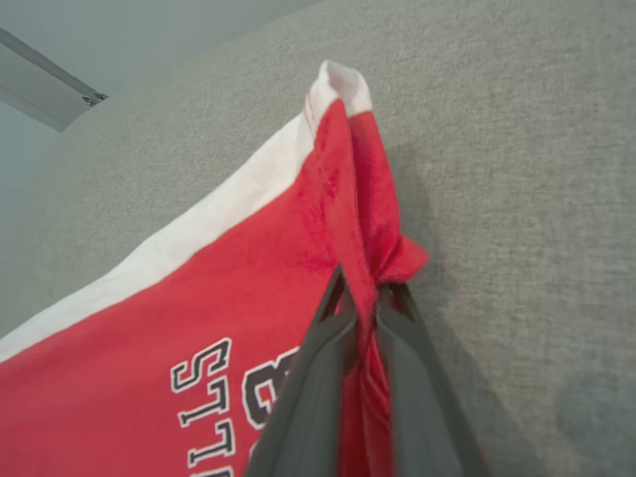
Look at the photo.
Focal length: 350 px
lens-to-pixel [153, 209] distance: 9 inches
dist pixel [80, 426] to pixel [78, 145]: 13 inches
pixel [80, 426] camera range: 6 inches
